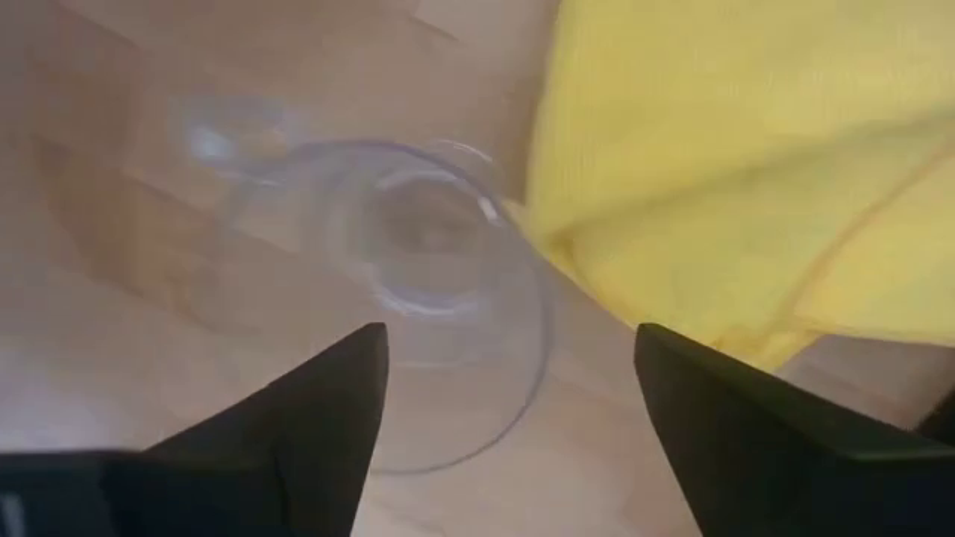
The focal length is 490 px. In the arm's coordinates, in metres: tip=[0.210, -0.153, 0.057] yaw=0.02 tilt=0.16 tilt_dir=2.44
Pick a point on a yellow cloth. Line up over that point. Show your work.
Yellow cloth: pixel (716, 164)
Where the gripper would land: (527, 267)
Offset right in the picture ≈ 0.059 m
Offset up in the picture ≈ 0.039 m
Picture right, in the arm's axes = (cos(yaw), sin(yaw)) = (cos(0.02), sin(0.02)) = (1.000, 0.020)
Picture up, in the arm's axes = (-sin(yaw), cos(yaw)) = (-0.020, 1.000)
Move = offset right × picture right + offset up × picture up = 0.059 × (1.000, 0.020) + 0.039 × (-0.020, 1.000) = (0.058, 0.040) m
Target = tip + move = (0.210, -0.153) + (0.058, 0.040) = (0.268, -0.113) m
Length of the move = √(0.058² + 0.040²) = 0.070 m
Lined up before moving (within 0.02 m)? 0.070 ≥ 0.02, so no
